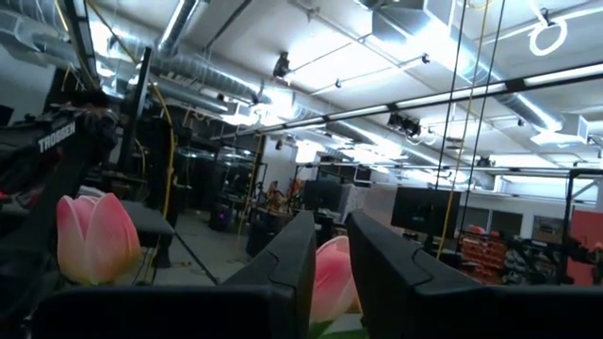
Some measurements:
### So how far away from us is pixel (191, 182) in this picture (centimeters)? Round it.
approx. 530 centimeters

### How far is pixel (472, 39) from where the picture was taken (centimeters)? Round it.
approx. 281 centimeters

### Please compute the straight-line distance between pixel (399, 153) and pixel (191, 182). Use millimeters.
approx. 3677 millimeters

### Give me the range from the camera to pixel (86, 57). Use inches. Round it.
approx. 135 inches

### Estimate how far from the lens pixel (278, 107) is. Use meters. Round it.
approx. 4.70 meters

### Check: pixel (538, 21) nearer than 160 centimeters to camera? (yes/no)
no

